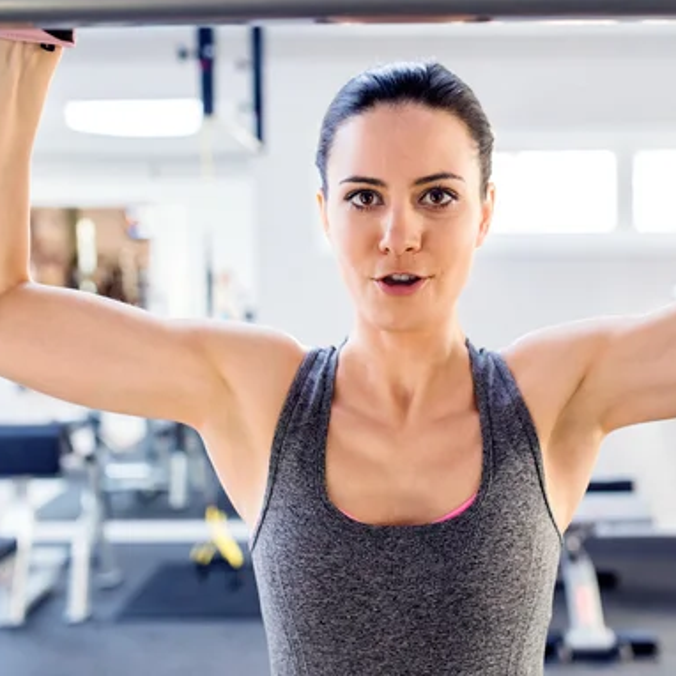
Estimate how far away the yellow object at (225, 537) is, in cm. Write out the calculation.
Edge pixels: (208, 506), (236, 569)
Actual span ≈ 35.0 cm
Span in pixels = √((236 - 208)² + (569 - 506)²) = 69 px
Focal length ≈ 770 px
Distance from the camera = focal length × actual span / span in pixels = 770 × 35.0 / 69 = 390.6 cm
